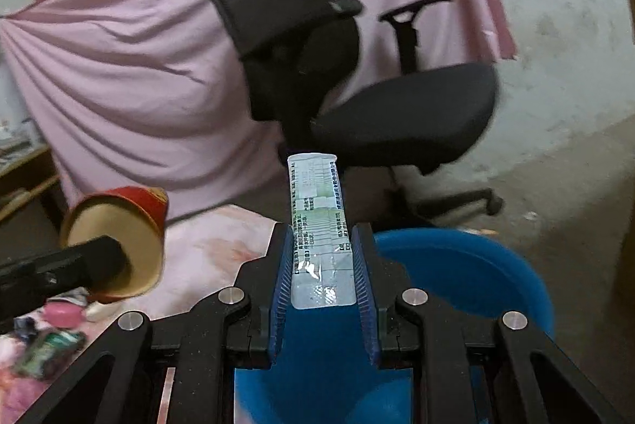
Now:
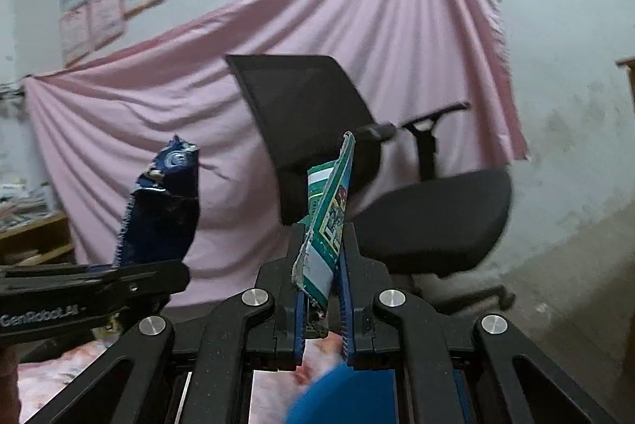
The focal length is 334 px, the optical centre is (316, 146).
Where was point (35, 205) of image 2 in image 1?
[18, 143]
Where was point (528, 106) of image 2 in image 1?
[516, 7]
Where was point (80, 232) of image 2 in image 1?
[64, 160]
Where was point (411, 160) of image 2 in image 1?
[392, 53]
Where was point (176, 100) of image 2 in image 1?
[147, 10]
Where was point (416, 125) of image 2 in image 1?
[396, 16]
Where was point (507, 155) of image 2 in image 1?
[493, 52]
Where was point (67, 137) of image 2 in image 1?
[43, 68]
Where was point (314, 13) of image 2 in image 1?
out of view
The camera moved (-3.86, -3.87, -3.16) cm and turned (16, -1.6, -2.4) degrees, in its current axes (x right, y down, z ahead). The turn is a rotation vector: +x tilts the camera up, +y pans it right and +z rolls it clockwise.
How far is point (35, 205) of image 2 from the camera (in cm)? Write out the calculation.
In image 1: (18, 143)
Lens distortion: too large to triangulate
Estimated depth ~ 102.3 cm
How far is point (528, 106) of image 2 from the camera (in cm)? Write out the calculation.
In image 1: (516, 7)
Lens distortion: too large to triangulate
Estimated depth ~ 107.3 cm
